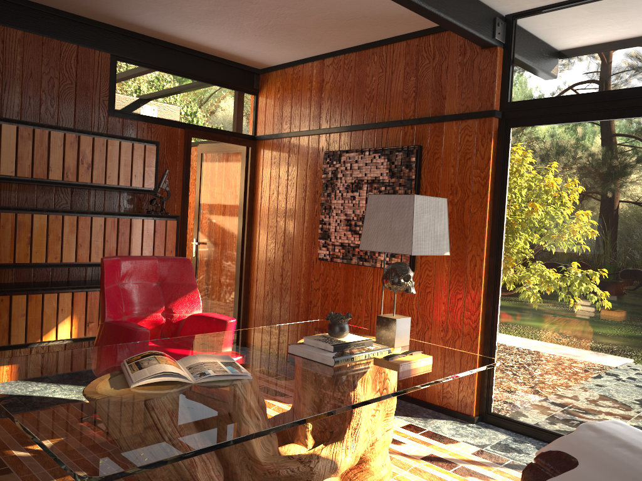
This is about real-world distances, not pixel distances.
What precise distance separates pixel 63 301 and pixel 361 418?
2.28 metres

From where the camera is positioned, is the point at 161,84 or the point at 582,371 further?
the point at 161,84

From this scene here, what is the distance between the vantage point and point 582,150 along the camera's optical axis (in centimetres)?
316

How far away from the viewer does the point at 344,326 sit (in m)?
2.47

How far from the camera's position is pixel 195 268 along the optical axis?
5522 millimetres

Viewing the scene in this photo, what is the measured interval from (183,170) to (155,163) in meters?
0.49

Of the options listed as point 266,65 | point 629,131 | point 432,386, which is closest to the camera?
point 629,131

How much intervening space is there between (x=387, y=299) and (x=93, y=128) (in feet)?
8.15

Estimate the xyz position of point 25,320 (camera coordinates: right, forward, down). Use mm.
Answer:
(-1892, 3558, 512)

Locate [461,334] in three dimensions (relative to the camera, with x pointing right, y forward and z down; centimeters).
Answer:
(91, 359, 61)

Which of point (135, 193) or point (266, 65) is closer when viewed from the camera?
point (135, 193)

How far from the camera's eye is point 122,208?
4.27 m

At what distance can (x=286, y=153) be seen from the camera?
15.8 ft

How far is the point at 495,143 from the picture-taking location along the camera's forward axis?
350 centimetres

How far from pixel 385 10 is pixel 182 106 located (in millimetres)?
1923

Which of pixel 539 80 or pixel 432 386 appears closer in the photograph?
pixel 539 80

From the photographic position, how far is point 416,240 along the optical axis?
2.52 m

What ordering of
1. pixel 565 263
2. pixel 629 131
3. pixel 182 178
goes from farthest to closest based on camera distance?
1. pixel 182 178
2. pixel 565 263
3. pixel 629 131

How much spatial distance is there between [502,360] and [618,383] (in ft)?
2.19

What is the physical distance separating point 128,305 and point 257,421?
183cm

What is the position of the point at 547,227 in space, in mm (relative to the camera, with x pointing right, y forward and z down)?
(1342, 3291, -80)

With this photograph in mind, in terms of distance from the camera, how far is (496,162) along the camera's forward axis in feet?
11.5

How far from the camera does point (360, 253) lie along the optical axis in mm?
4122
